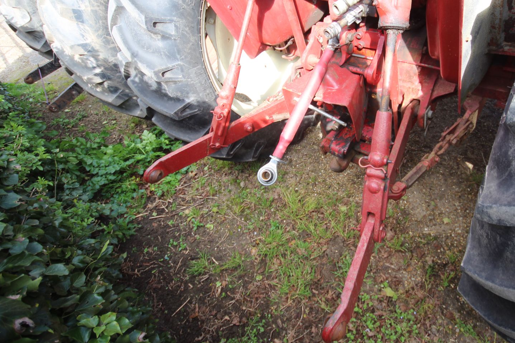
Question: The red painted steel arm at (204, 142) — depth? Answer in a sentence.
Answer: The depth of the red painted steel arm at (204, 142) is 157.9 centimeters.

